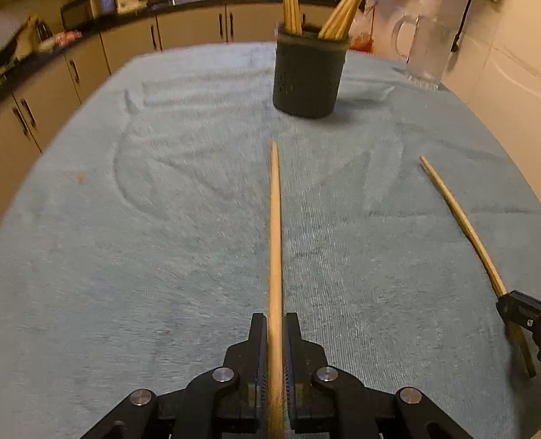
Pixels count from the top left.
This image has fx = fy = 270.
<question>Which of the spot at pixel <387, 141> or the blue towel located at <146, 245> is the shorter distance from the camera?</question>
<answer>the blue towel located at <146, 245></answer>
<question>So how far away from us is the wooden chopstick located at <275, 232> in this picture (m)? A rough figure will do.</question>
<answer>0.18 meters</answer>
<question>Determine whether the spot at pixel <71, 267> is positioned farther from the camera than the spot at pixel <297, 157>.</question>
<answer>no</answer>
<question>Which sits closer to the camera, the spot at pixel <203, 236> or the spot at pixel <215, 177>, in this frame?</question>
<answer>the spot at pixel <203, 236></answer>
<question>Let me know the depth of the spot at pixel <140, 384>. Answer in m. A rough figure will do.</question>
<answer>0.12 meters</answer>
